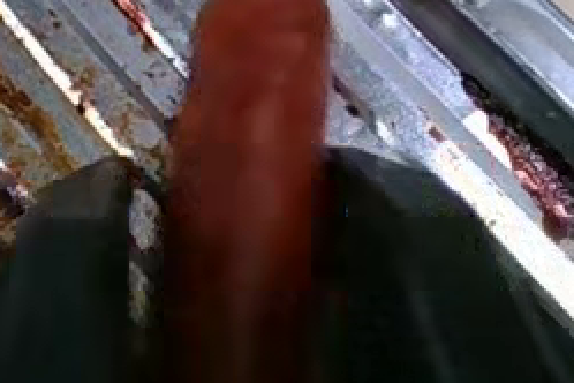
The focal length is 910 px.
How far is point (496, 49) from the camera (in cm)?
11.4
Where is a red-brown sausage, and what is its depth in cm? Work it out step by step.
Pixel: (247, 49)
Edges: (162, 311), (314, 315)
Span in the image = sqrt((314 - 162)^2 + (315 - 311)^2) = 152 px
Physical span: about 1.5 cm
Depth = focal length * physical span / span in the image = 910 * 1.5 / 152 = 9.0 cm
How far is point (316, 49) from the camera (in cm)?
9.6
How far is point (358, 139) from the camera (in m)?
0.112
